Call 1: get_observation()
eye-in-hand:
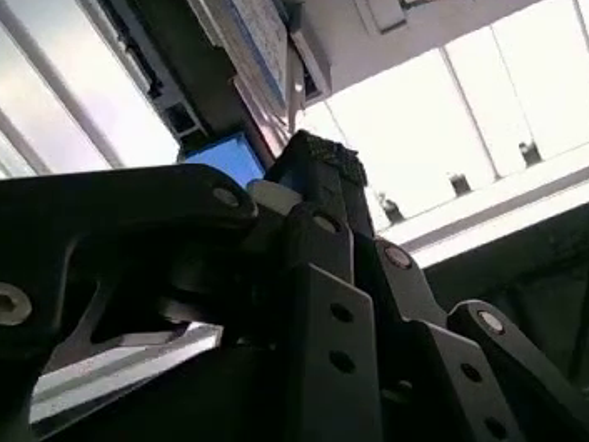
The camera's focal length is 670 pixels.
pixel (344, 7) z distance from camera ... 30 centimetres.
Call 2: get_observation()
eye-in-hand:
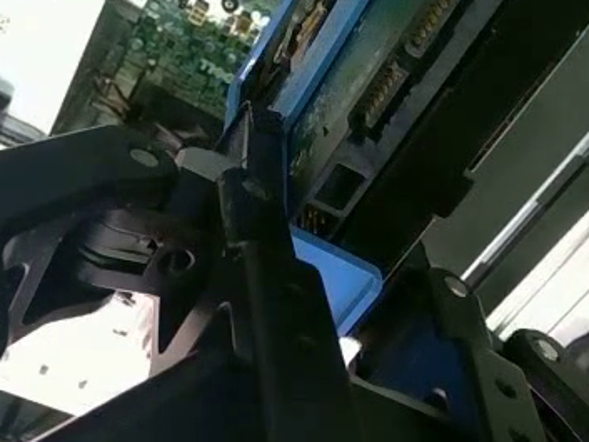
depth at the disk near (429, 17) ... 11 centimetres.
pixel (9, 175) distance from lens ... 9 centimetres.
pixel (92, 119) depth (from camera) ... 40 centimetres.
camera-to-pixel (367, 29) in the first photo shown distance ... 30 centimetres.
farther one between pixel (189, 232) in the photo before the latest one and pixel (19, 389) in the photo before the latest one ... Pixel (189, 232) in the photo before the latest one.
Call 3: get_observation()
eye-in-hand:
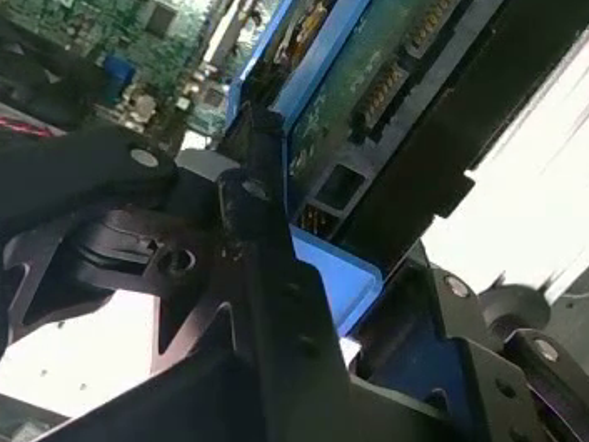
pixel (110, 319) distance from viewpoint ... 61 centimetres.
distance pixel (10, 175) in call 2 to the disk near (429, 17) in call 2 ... 7 centimetres.
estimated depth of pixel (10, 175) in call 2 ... 9 centimetres.
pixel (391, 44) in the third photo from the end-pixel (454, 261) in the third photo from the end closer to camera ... Pixel (391, 44) in the third photo from the end.
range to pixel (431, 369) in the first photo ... 9 centimetres.
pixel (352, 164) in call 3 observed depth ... 12 centimetres.
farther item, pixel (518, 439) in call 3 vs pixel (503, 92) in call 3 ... Pixel (503, 92) in call 3.
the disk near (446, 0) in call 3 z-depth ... 11 centimetres.
